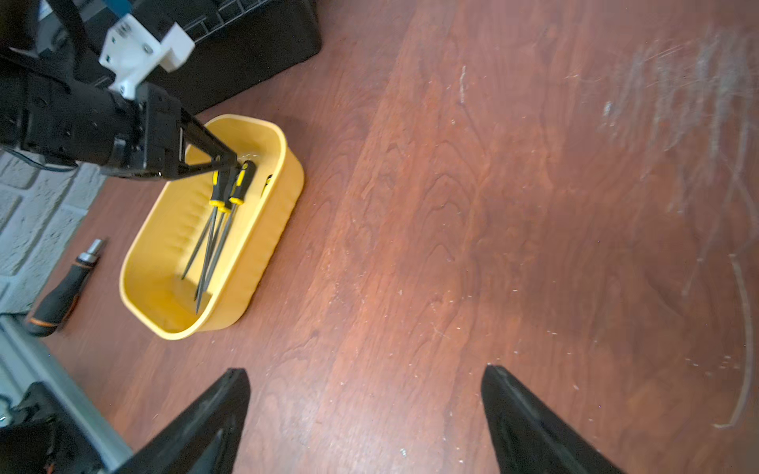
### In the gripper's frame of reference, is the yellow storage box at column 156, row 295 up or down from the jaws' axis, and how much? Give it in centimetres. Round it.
It's 13 centimetres down.

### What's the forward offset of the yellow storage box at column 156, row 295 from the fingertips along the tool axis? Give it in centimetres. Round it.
21 centimetres from the fingertips.

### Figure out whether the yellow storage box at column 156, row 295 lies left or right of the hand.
Confirmed: left.

